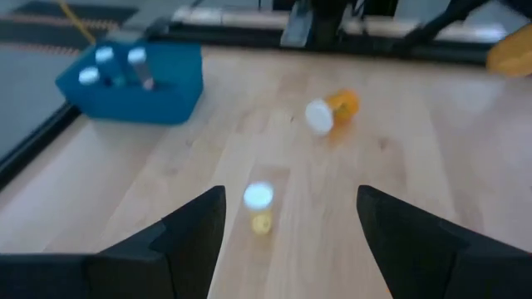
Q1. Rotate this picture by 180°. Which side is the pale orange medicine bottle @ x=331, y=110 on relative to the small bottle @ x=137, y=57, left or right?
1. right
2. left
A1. 2

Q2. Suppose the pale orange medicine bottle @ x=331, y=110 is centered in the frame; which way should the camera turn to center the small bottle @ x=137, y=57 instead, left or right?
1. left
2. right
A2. 1

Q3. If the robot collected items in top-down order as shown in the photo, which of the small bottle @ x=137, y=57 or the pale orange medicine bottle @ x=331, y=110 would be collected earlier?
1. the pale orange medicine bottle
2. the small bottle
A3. 2

